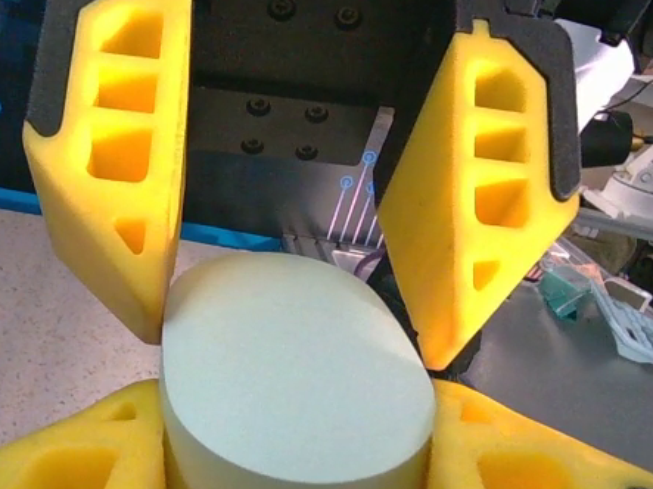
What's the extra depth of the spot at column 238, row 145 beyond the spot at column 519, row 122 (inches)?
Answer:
2.1
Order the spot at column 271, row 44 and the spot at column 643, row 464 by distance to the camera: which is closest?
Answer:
spot at column 271, row 44
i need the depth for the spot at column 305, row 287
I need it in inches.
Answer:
3.8
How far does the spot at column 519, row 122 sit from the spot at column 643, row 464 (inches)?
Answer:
22.0
